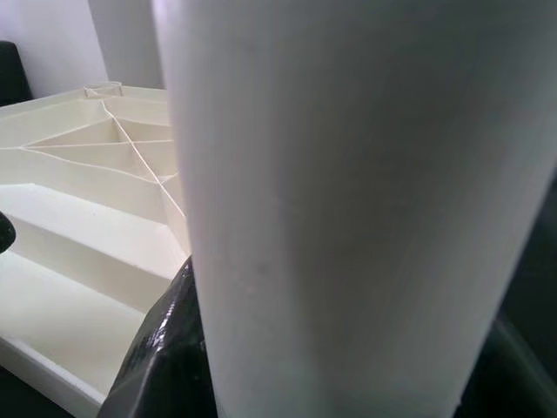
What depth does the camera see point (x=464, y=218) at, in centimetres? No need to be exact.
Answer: 5
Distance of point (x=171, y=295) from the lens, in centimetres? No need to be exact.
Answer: 6
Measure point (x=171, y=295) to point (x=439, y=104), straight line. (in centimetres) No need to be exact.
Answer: 5
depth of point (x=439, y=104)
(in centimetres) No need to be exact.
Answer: 4
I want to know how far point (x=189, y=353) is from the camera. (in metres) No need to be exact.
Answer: 0.06
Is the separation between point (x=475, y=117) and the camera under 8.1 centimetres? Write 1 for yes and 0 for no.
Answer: 1
